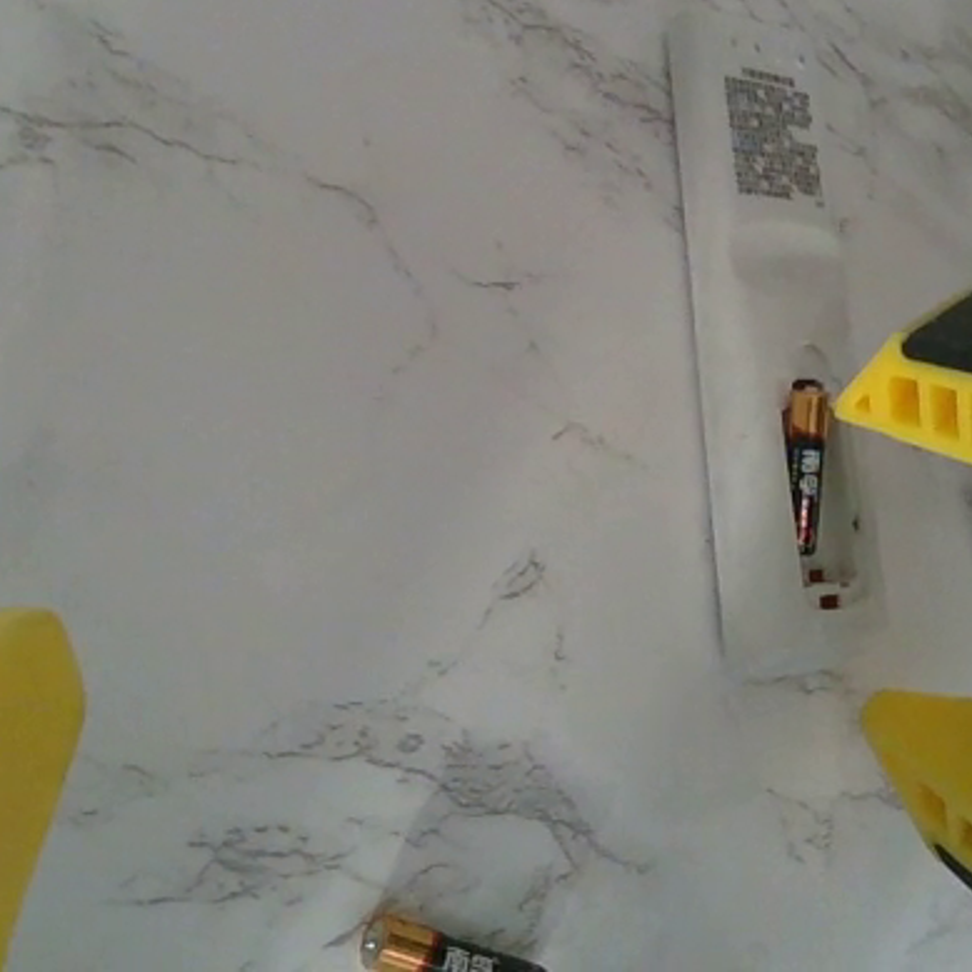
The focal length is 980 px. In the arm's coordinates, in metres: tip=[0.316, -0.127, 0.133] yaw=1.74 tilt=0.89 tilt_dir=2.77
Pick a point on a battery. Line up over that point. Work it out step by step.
Battery: at (808, 416)
Spot straight below the gripper: (242, 620)
Gap right in the picture ~ 0.133 m
Gap up in the picture ~ 0.051 m
Picture right, in the arm's axes = (cos(yaw), sin(yaw)) = (cos(1.74), sin(1.74)) = (-0.168, 0.986)
Picture up, in the arm's axes = (-sin(yaw), cos(yaw)) = (-0.986, -0.168)
Move = gap right * picture right + gap up * picture up = 0.133 * (-0.168, 0.986) + 0.051 * (-0.986, -0.168) = (-0.073, 0.123) m
Goal = tip + move = (0.316, -0.127) + (-0.073, 0.123) = (0.243, -0.004) m
Length of the move = sqrt((-0.073)**2 + 0.123**2) = 0.143 m
Already lined up (within 0.02 m)? 0.143 >= 0.02, so no
